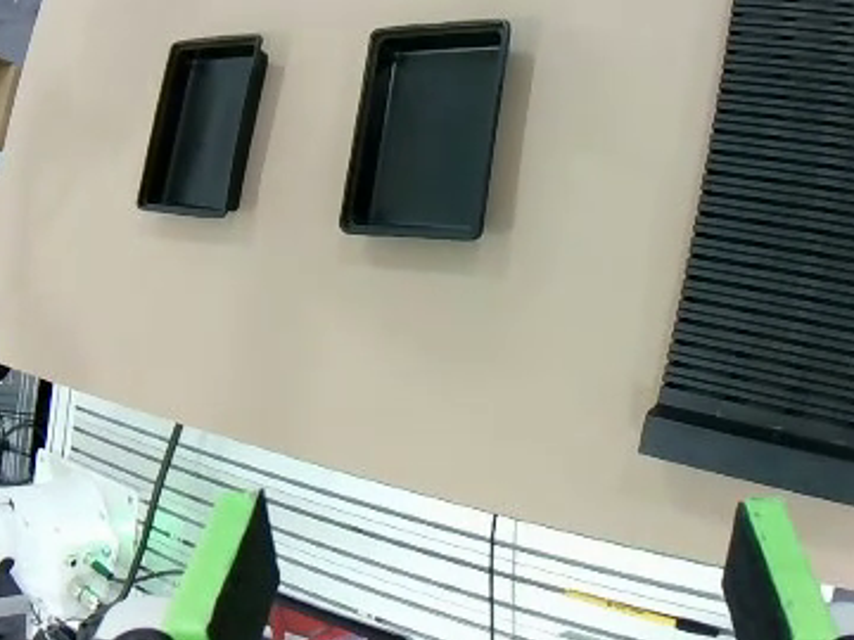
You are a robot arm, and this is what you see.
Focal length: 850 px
- farther target (the tray seen at (432, 84), the long black ribbed rack seen at (791, 375)): tray
- the tray seen at (432, 84) size along longest axis (inches): 7.4
- 3D distance between the tray seen at (432, 84) and the long black ribbed rack seen at (791, 375) (inches): 15.7
